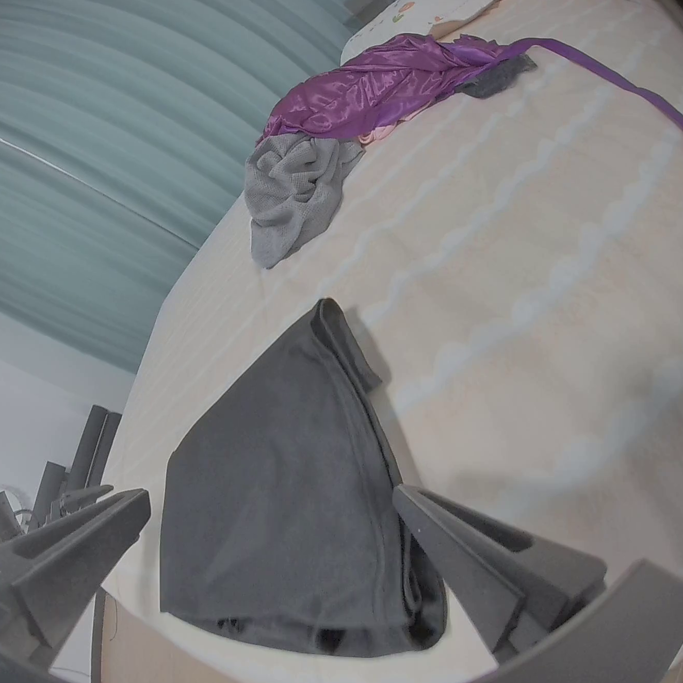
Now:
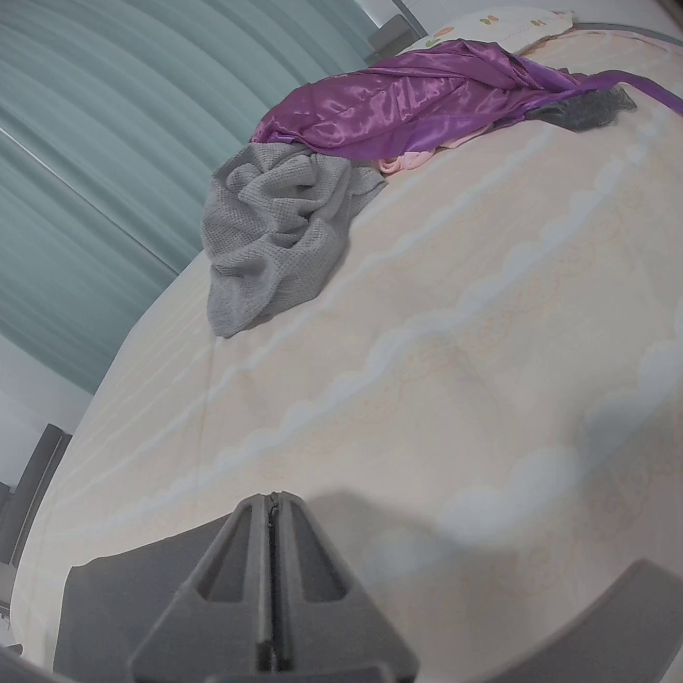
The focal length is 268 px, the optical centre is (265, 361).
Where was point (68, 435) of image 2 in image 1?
[113, 411]
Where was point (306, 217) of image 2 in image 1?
[313, 182]
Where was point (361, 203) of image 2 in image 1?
[348, 168]
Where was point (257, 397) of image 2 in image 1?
[299, 287]
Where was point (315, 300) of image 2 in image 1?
[326, 231]
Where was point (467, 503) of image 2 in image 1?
[396, 283]
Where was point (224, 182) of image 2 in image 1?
[256, 166]
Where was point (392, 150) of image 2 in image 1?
[366, 127]
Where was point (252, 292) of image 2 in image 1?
[286, 233]
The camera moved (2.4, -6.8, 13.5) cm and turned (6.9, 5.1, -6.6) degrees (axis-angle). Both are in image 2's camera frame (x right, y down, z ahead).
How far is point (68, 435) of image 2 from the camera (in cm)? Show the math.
Match in image 1: (113, 411)
Lens distortion: too large to triangulate
Estimated depth ≈ 195.8 cm
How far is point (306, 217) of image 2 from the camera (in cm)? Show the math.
Match in image 1: (313, 182)
Lens distortion: too large to triangulate
Estimated depth ≈ 20.3 cm
